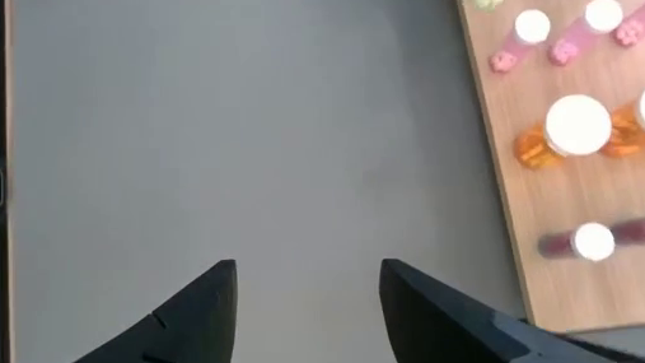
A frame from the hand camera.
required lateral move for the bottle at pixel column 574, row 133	Right.
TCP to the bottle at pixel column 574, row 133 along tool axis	209mm.
